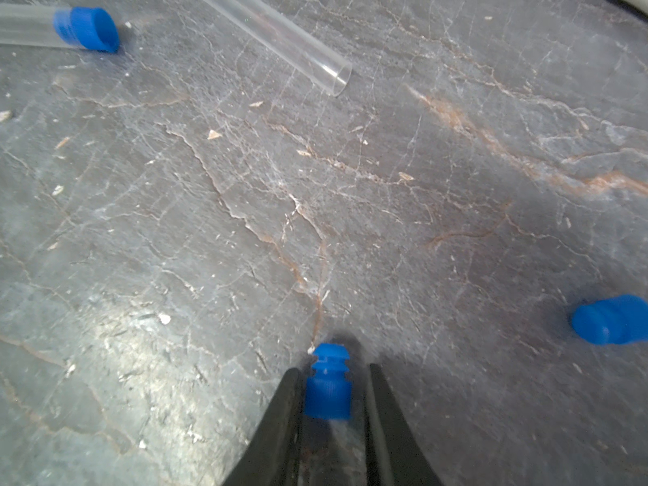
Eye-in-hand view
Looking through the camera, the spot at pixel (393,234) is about 11.6 cm away.
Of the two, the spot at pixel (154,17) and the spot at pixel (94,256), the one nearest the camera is the spot at pixel (94,256).
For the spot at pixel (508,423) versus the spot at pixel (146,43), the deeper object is the spot at pixel (146,43).
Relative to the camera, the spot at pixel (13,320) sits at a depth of 10.5 cm.
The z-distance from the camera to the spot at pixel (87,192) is 11.7 cm.
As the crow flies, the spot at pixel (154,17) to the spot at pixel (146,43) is 1.6 cm.
